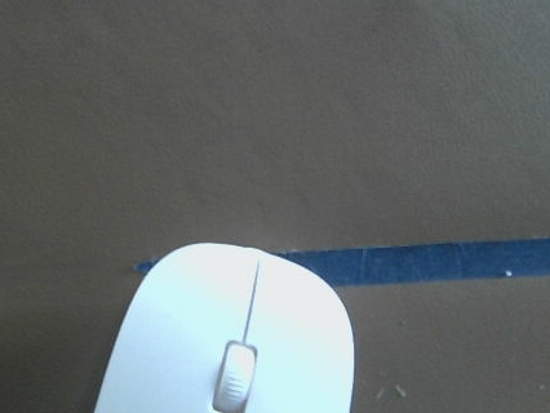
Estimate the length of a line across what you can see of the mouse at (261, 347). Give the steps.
Physical size ≈ 5.4 cm
Edge pixels: (112, 347), (353, 347)
Size in the image = 353 − 112 = 241 px
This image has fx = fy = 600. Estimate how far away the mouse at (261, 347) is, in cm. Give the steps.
Distance from the camera = focal length × physical size / size in the image = 600 × 5.4 / 241 = 13.4 cm
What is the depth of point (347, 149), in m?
0.156
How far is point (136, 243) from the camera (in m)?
0.156
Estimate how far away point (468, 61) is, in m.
0.156
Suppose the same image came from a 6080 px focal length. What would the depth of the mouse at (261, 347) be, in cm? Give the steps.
Distance from the camera = focal length × physical size / size in the image = 6080 × 5.4 / 241 = 136.2 cm
